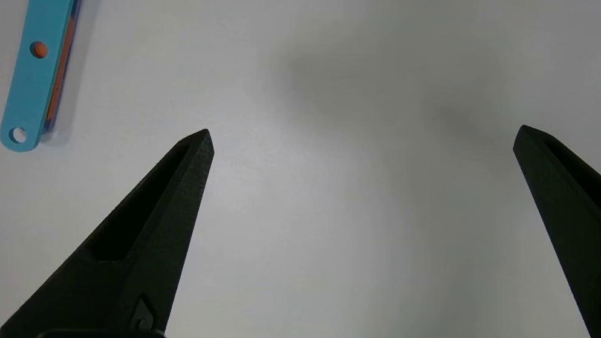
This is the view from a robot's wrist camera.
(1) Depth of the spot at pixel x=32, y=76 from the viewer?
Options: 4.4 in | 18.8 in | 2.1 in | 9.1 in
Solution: 9.1 in
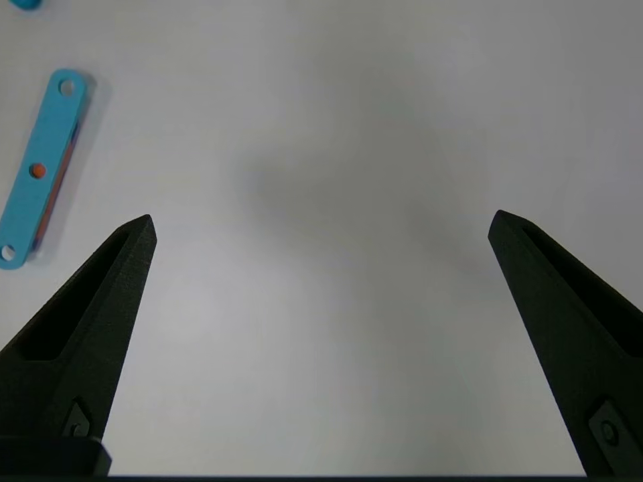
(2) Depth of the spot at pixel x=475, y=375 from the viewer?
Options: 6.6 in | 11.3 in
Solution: 11.3 in
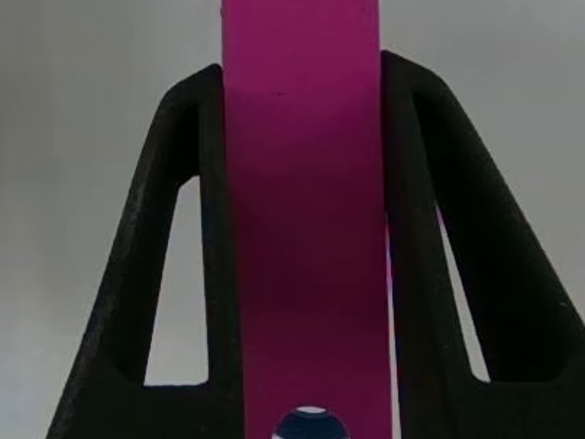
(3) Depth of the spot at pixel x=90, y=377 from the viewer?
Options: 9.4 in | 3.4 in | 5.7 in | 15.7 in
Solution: 3.4 in
